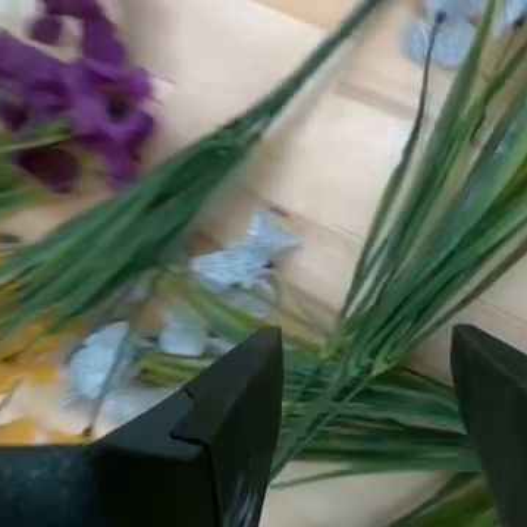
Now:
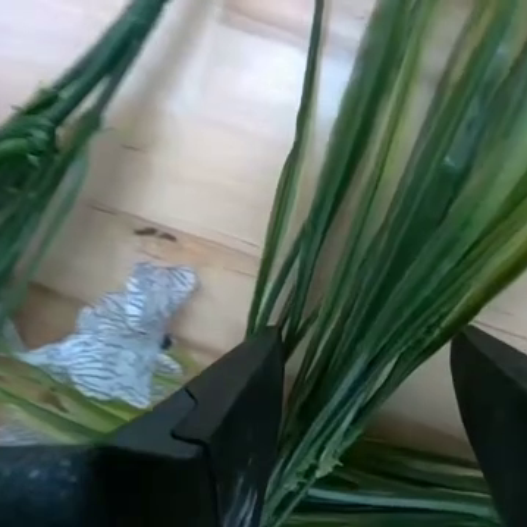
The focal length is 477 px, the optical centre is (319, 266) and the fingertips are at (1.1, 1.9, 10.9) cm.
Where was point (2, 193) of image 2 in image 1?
[203, 167]
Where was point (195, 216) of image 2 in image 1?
[302, 204]
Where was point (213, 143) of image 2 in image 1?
[321, 162]
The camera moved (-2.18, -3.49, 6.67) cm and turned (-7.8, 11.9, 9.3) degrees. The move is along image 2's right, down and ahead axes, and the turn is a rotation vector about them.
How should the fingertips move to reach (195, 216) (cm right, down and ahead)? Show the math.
In image 1: (302, 204)
Lens distortion: small
Without the rotation = (302, 204) rotated by (7.8, -11.9, -9.3) degrees = (183, 145)
Parallax in y = 145 − 216 = -71 px
Pixels from centre = 145 − 266 = -121 px
Depth = (focal length × move down − pixels from centre × move ahead) / parallax = (477 × (-3.49) − (-121) × 6.67) / (-71) = (-1664.73 − (-807.07)) / (-71) = -857.66 / (-71) = 12.1 cm
Right of the camera = (x − centre x) × depth / focal length = (195 − 319) × 12.1 / 477 = -3.1 cm
Down from the camera = (y − centre y) × depth / focal length = (216 − 266) × 12.1 / 477 = -1.3 cm
From the fingertips = (right, down, depth) − fingertips = (-3.1, -1.3, 12.1) − (1.1, 1.9, 10.9) = (-4.2, -3.2, 1.2) cm
Would the fingertips close on that exact spot? no
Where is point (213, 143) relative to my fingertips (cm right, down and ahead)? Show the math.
In image 1: (321, 162)
Lens distortion: small
Without the rotation = (321, 162) rotated by (7.8, -11.9, -9.3) degrees = (195, 97)
Parallax in y = 97 − 143 = -46 px
Pixels from centre = 97 − 266 = -169 px
Depth = (focal length × move down − pixels from centre × move ahead) / parallax = (477 × (-3.49) − (-169) × 6.67) / (-46) = (-1664.73 − (-1127.23)) / (-46) = -537.5 / (-46) = 11.7 cm
Right of the camera = (x − centre x) × depth / focal length = (213 − 319) × 11.7 / 477 = -2.6 cm
Down from the camera = (y − centre y) × depth / focal length = (143 − 266) × 11.7 / 477 = -3.0 cm
From the fingertips = (right, down, depth) − fingertips = (-2.6, -3.0, 11.7) − (1.1, 1.9, 10.9) = (-3.7, -4.9, 0.8) cm
Would the fingertips close on that exact spot? no
